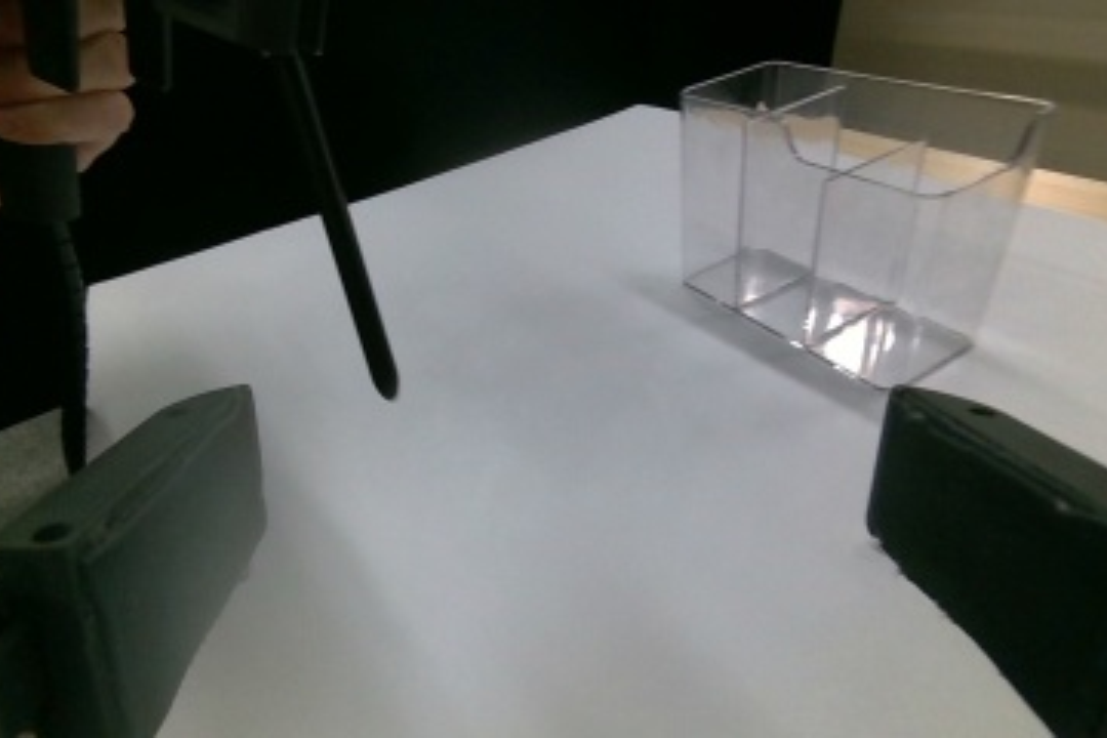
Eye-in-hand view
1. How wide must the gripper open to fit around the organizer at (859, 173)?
130 millimeters
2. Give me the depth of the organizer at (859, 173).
258 millimeters
